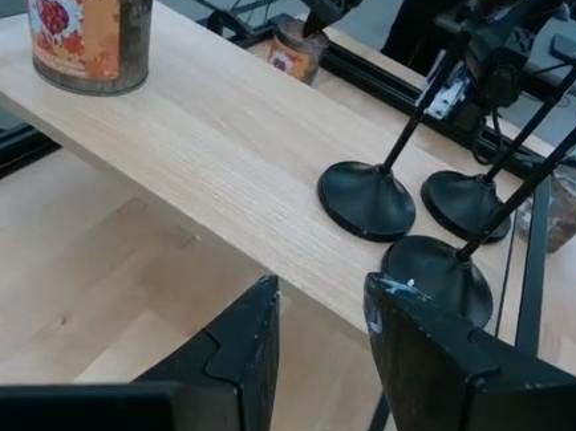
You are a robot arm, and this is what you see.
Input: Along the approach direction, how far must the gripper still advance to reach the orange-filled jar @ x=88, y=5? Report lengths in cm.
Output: 16.8 cm in the pointing direction.
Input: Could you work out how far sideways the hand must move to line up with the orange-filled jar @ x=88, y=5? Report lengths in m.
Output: Approximately 0.118 m to the left.
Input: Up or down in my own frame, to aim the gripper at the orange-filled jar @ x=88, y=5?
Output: Move up.
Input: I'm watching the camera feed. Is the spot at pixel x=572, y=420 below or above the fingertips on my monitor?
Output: In the image, the spot at pixel x=572, y=420 is below the fingertips.
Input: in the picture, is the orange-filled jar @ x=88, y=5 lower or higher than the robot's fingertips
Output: In the picture, the orange-filled jar @ x=88, y=5 appears higher than the robot's fingertips.
